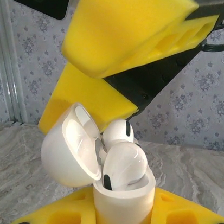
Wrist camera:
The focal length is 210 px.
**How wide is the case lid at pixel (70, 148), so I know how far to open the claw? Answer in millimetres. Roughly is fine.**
18 millimeters.

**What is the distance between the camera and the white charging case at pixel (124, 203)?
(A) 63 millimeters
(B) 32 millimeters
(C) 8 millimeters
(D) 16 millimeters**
A

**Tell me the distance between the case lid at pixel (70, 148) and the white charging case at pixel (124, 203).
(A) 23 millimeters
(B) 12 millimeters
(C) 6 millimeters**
A

